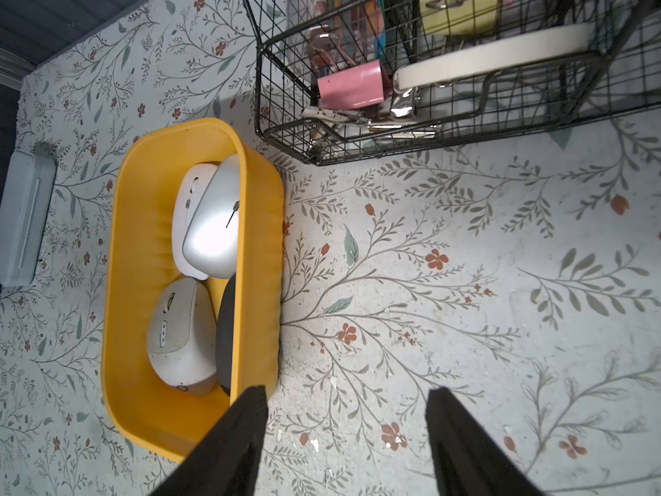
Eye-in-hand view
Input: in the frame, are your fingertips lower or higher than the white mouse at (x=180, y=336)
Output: In the frame, the fingertips appear lower than the white mouse at (x=180, y=336).
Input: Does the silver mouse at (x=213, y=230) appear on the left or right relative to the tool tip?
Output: Should be left.
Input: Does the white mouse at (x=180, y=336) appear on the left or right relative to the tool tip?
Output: Should be left.
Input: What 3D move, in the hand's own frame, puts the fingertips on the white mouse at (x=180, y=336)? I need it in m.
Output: The TCP reaches the white mouse at (x=180, y=336) after a tool-frame translation of 0.159 meters to the left, 0.102 meters down and 0.133 meters forward.
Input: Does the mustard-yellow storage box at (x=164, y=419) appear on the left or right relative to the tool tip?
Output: Should be left.
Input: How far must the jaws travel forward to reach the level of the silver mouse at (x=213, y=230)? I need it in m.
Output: 0.163 meters more.
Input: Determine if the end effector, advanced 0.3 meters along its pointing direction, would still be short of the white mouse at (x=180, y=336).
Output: no
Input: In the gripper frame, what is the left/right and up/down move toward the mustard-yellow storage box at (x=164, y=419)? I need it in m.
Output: Shift 0.174 meters to the left and 0.166 meters down.
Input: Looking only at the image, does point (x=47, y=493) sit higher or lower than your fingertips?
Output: In the image, point (x=47, y=493) appears lower than the fingertips.
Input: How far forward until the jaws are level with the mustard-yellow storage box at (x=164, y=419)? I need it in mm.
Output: Roughly 99 millimeters.
